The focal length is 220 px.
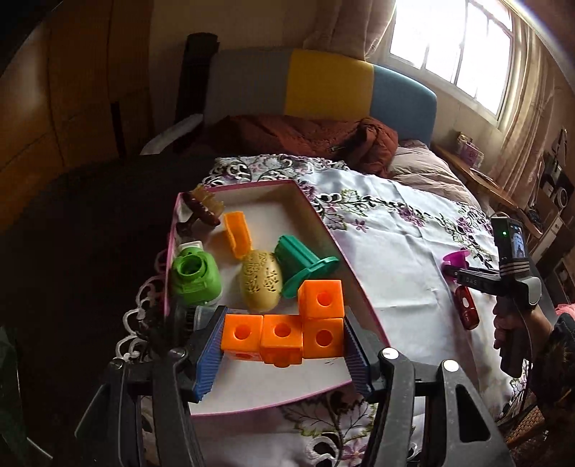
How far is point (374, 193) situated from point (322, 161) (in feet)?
0.48

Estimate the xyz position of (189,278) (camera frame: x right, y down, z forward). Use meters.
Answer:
(-0.086, 0.025, 0.189)

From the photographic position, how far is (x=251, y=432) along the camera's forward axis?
5.29 inches

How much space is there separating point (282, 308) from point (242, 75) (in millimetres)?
994

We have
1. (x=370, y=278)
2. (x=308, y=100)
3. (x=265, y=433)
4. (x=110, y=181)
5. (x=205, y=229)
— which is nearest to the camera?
(x=265, y=433)

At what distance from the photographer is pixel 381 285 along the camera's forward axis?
257mm

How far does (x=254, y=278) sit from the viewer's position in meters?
0.21

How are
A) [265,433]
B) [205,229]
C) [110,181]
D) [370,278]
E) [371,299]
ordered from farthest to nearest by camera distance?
[110,181], [205,229], [370,278], [371,299], [265,433]

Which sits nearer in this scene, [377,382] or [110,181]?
[377,382]

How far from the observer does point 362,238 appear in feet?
1.02

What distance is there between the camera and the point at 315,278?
229 millimetres

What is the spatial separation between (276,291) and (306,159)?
13.69 inches

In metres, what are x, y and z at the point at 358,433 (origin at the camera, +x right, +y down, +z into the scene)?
(0.068, 0.164, 0.139)

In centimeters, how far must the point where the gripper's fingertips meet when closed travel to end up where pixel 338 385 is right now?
8.4

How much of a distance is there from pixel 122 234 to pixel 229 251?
183 millimetres

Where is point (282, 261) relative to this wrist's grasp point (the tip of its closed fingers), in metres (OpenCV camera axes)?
(0.000, -0.023, 0.105)

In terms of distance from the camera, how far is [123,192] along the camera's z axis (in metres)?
0.35

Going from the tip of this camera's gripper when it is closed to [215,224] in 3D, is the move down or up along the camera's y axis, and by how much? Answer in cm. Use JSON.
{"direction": "up", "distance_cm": 6.8}

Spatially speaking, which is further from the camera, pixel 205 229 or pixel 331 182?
pixel 331 182

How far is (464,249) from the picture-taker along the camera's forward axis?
34.9 centimetres

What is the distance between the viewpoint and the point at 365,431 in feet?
0.46

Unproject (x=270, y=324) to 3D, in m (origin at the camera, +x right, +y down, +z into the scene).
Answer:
(-0.006, 0.034, 0.099)

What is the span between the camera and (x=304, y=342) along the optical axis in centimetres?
9.3

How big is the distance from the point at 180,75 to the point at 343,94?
809 mm

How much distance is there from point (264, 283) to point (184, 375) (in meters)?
0.14

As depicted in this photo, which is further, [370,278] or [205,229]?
[205,229]

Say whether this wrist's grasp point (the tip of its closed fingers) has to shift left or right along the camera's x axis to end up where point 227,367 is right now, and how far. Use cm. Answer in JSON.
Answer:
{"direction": "left", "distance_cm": 4.9}
